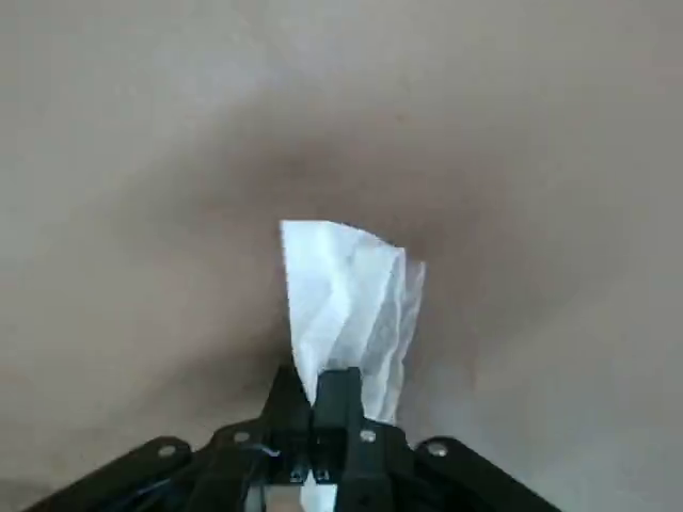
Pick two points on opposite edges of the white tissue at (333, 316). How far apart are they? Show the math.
Actual size ≈ 5.0 cm
Edge pixels: (289, 306), (412, 334)
Size in the image = √((412 - 289)² + (334 - 306)²) = 126 px
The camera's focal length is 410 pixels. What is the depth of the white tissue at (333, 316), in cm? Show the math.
Distance from the camera = focal length × actual size / size in the image = 410 × 5.0 / 126 = 16.3 cm
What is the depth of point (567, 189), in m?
0.151
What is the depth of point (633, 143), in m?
0.146
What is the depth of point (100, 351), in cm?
16.4
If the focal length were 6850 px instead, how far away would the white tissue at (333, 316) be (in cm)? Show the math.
Distance from the camera = focal length × actual size / size in the image = 6850 × 5.0 / 126 = 271.8 cm
